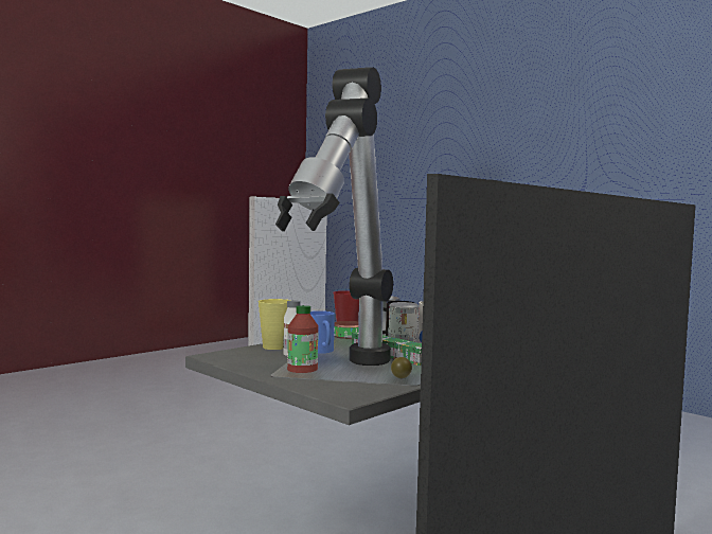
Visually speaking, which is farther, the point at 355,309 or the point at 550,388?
the point at 355,309

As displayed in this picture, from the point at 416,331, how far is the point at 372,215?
35.2cm

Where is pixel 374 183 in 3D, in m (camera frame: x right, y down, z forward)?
(0.039, -0.174, 1.266)

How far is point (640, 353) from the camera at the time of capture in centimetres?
148.5

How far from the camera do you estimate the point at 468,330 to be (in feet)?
3.078

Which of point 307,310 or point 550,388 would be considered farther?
point 307,310

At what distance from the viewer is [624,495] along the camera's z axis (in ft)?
4.848

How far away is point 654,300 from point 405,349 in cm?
69.8

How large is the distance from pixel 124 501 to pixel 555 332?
1.619 m

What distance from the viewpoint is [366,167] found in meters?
1.247

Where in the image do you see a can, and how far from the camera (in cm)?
(404, 321), 146.0 cm

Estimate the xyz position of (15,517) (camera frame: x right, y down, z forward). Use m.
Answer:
(-1.058, 0.781, 1.980)

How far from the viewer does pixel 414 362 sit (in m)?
1.330

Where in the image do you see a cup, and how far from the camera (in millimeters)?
(345, 306), 1737 millimeters

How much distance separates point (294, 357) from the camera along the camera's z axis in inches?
49.31

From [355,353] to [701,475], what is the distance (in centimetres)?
175.5

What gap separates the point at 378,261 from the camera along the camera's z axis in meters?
1.311

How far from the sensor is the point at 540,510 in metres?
1.158

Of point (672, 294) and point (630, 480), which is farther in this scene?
point (672, 294)
